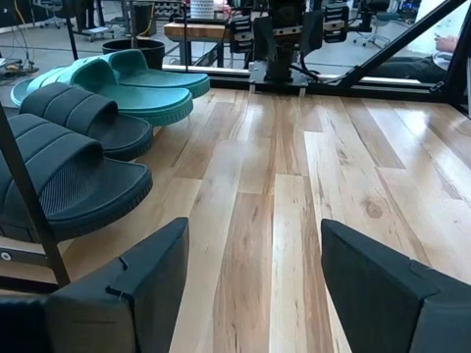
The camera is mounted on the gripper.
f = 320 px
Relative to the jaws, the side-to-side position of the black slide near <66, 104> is 182 millimetres left.
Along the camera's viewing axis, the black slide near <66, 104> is 328 millimetres out.
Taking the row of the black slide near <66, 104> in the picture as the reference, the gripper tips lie below it.
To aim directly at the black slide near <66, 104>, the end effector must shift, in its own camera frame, up.
